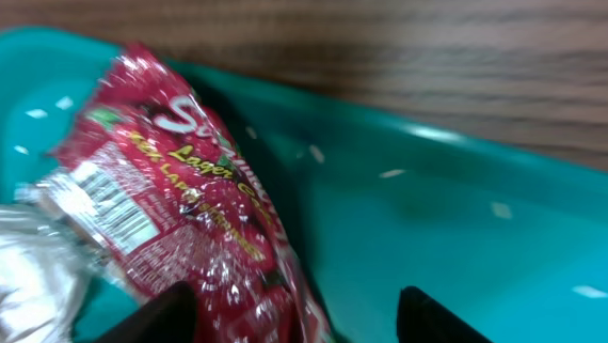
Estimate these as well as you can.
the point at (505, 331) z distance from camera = 12 cm.
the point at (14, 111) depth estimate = 13 cm.
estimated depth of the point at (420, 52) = 11 cm.
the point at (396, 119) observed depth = 11 cm.
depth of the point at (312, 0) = 12 cm.
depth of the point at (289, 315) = 10 cm.
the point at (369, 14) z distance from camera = 11 cm.
